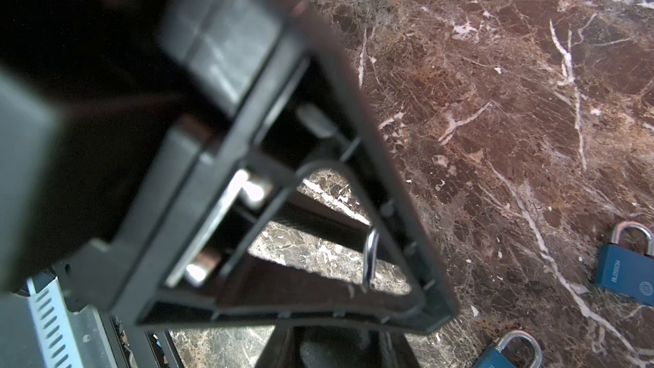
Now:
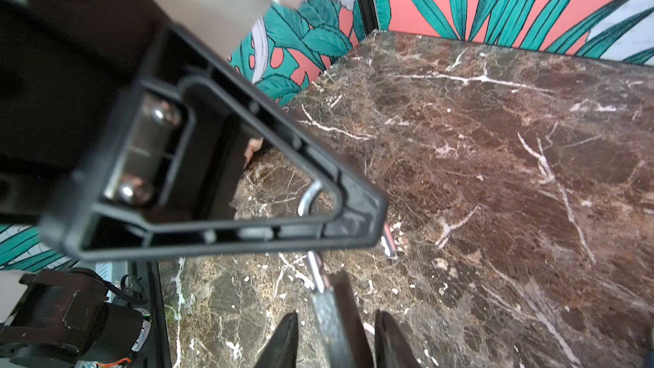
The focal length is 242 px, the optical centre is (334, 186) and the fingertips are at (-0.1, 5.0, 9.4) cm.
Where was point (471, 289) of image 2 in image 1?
[467, 187]
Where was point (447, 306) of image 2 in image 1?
[442, 201]
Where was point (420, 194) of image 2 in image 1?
[429, 82]
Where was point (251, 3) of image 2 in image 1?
out of view
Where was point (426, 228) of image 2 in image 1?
[431, 122]
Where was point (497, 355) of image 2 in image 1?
[480, 244]
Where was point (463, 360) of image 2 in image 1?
[450, 248]
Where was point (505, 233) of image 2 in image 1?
[511, 134]
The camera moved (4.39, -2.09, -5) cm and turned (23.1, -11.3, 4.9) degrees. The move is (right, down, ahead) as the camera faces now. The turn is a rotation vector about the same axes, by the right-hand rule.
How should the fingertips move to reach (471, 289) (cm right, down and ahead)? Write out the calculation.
Same point in image 1: (467, 187)
Lens distortion: small
Corrected for the turn = (467, 187) rotated by (-23.1, 11.3, -4.9) degrees = (558, 282)
Parallax in x = 558 − 471 = 87 px
Pixels from centre = 558 − 334 = 224 px
Depth = (focal length × move right − pixels from centre × move ahead) ÷ parallax = (242 × 4.39 − 224 × (-5)) ÷ 87 = (1062.38 − (-1120)) ÷ 87 = 2182.38 ÷ 87 = 25.1 cm
Right of the camera ≈ 14.2 cm
Down from the camera ≈ 9.9 cm
From the fingertips = (right, down, depth) − fingertips = (14.2, 9.9, 25.1) − (-0.1, 5.0, 9.4) = (14.3, 4.9, 15.7) cm
If I closed now, would that point be between the fingertips? no
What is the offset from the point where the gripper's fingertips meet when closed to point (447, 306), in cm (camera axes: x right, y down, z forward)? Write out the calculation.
Same point in image 1: (442, 201)
Lens distortion: small
Corrected for the turn = (442, 201) rotated by (-23.1, 11.3, -4.9) degrees = (530, 302)
Parallax in x = 530 − 447 = 83 px
Pixels from centre = 530 − 334 = 196 px
Depth = (focal length × move right − pixels from centre × move ahead) ÷ parallax = (242 × 4.39 − 196 × (-5)) ÷ 83 = (1062.38 − (-980)) ÷ 83 = 2042.38 ÷ 83 = 24.6 cm
Right of the camera ≈ 11.6 cm
Down from the camera ≈ 11.4 cm
From the fingertips = (right, down, depth) − fingertips = (11.6, 11.4, 24.6) − (-0.1, 5.0, 9.4) = (11.7, 6.4, 15.2) cm
If I closed now, would that point be between the fingertips? no
